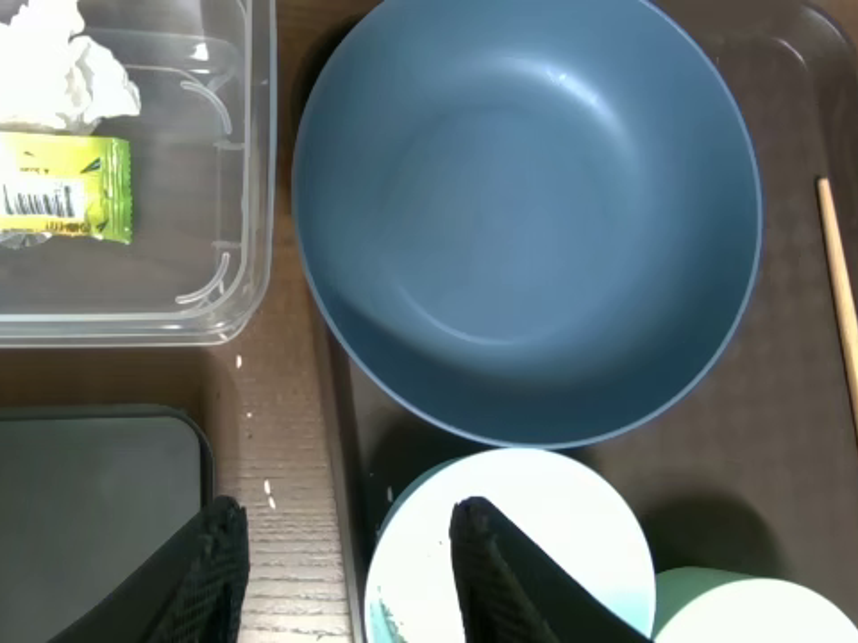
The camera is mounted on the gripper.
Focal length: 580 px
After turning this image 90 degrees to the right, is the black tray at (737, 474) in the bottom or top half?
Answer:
Bottom
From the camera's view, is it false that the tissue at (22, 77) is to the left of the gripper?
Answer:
No
